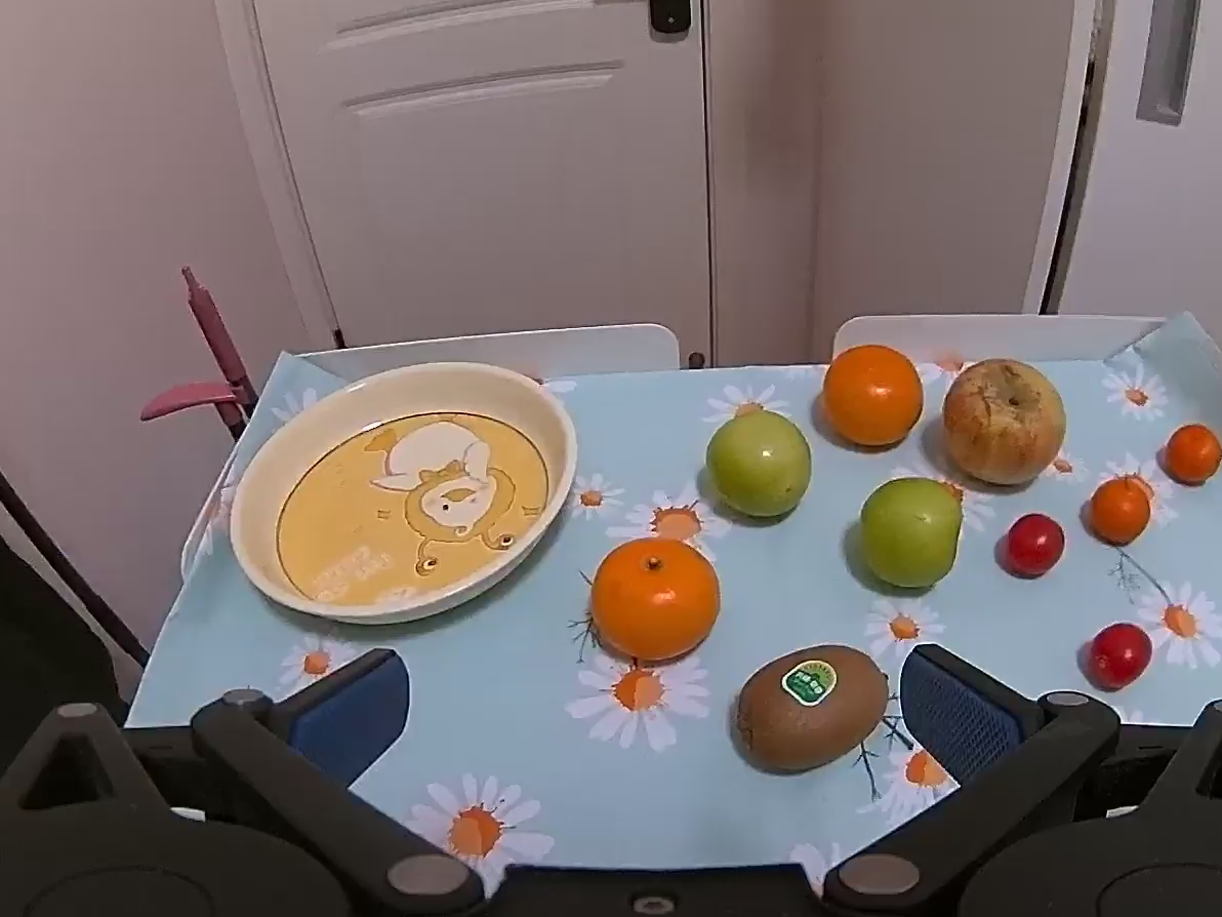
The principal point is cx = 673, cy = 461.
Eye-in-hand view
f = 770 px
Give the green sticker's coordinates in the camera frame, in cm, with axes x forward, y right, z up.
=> 29.3, 6.1, -7.9
